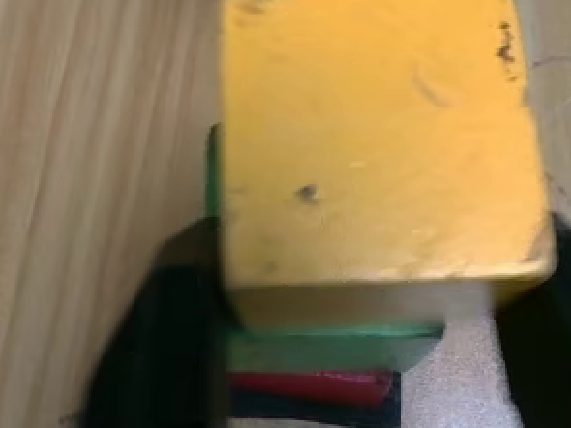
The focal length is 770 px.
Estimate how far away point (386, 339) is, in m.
0.12
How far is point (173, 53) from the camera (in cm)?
23.0
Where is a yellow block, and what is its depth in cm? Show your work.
Location: (384, 181)
Opposite edges: (221, 158), (536, 146)
Apparent size = √((536 - 221)² + (158 - 146)²) = 315 px
Actual size ≈ 4.1 cm
Distance from the camera = focal length × actual size / apparent size = 770 × 4.1 / 315 = 10.0 cm
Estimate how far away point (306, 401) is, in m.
0.19
